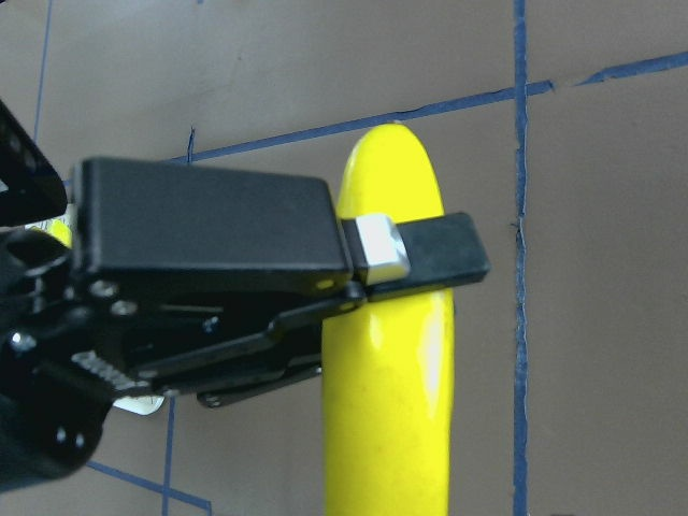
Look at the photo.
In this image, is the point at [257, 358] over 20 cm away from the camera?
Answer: Nope.
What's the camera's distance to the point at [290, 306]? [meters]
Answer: 0.143 m.
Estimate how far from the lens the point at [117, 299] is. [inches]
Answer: 4.6 in.
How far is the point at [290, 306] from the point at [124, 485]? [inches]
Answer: 23.9 in.
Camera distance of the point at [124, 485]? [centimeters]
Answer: 61.9 cm.
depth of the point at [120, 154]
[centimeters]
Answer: 70.3 cm.
